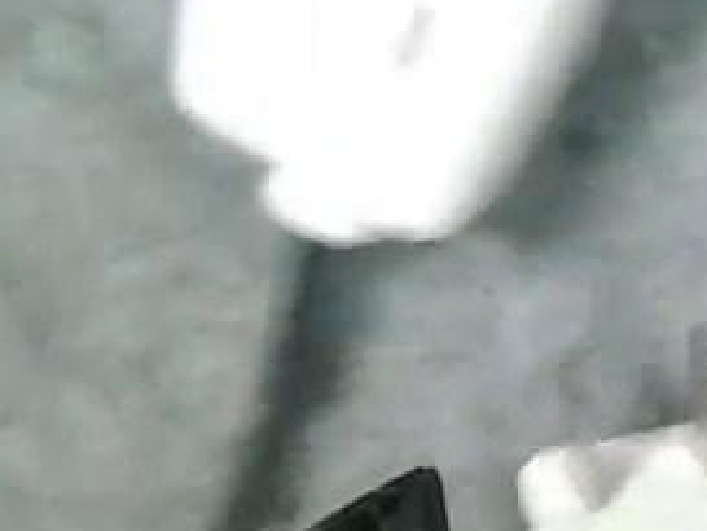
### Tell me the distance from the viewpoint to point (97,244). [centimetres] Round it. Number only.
14

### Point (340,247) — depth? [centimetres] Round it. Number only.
13

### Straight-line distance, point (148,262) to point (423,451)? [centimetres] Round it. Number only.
4

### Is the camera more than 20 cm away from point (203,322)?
no

